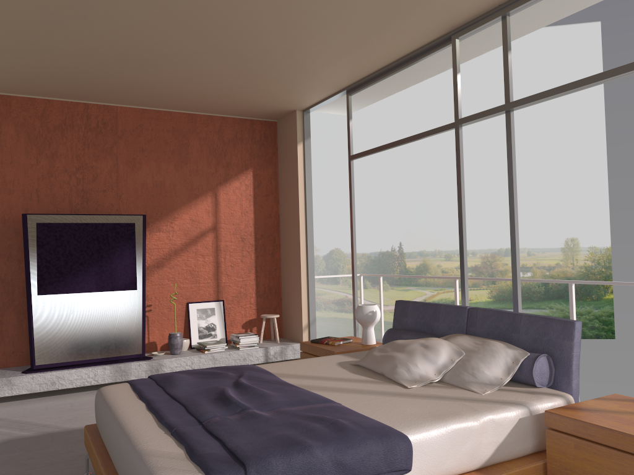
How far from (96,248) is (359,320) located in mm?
2959

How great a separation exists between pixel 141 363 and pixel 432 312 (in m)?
3.29

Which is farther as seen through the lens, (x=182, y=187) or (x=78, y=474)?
(x=182, y=187)

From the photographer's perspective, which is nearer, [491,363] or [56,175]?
[491,363]

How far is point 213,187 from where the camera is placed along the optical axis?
686 cm

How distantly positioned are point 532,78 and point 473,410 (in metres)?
22.6

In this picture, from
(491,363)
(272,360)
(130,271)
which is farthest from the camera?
(272,360)

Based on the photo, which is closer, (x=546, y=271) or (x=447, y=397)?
(x=447, y=397)

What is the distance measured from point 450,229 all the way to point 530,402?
2062 cm

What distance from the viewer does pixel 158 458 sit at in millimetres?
2179

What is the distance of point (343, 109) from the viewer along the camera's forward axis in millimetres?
6858

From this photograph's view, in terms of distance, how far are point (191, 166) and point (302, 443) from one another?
5.08m

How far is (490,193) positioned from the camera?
22.6m

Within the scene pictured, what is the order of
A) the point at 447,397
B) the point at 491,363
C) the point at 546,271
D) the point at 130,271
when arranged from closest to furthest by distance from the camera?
the point at 447,397
the point at 491,363
the point at 130,271
the point at 546,271

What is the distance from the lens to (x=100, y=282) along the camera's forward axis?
19.0 feet

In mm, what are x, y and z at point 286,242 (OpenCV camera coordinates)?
(-397, 60, 7114)

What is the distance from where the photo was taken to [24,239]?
18.1 ft

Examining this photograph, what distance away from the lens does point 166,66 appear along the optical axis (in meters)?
5.14

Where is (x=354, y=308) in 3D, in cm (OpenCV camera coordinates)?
(41, 77, 594)

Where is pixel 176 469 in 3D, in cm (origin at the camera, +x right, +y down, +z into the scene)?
(-53, 87, 207)

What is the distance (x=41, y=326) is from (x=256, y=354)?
7.54 ft

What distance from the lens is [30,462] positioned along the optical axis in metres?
3.72

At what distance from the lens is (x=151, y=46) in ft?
15.3
